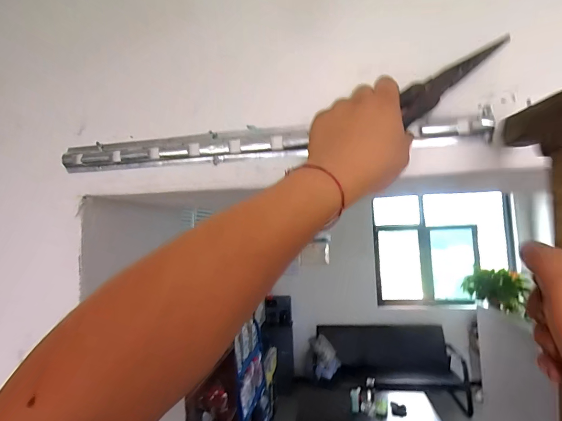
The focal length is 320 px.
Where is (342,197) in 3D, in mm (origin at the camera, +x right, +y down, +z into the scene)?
(45, -9, 233)

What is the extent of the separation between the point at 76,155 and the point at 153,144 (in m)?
0.104

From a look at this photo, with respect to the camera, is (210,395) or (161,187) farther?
(210,395)

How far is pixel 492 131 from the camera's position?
1.088ft

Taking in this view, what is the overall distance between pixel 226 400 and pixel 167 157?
204.2 centimetres

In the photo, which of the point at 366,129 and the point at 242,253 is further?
the point at 366,129

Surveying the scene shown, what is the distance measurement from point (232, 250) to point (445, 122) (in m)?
0.274

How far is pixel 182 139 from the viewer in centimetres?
38.4

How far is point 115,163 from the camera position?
39.4 centimetres

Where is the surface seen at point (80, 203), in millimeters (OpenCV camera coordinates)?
(-255, -9, 405)

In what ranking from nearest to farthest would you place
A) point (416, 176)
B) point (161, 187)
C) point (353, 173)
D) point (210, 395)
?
point (353, 173), point (416, 176), point (161, 187), point (210, 395)

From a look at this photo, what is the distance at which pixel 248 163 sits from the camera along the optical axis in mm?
373

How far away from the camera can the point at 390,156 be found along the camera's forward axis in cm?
27.6

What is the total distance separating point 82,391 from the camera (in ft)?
0.556

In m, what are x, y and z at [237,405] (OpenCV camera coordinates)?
(-0.282, 1.271, 2.068)

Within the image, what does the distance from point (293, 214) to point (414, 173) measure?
0.626ft

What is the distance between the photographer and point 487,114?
0.335 m

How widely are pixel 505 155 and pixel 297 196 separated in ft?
0.811

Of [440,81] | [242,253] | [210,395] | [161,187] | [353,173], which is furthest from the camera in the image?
[210,395]

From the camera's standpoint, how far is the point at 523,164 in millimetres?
320

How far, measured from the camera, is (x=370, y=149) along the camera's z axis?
255mm

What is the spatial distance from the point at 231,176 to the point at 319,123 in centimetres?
13.2

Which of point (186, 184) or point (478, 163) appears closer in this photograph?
point (478, 163)
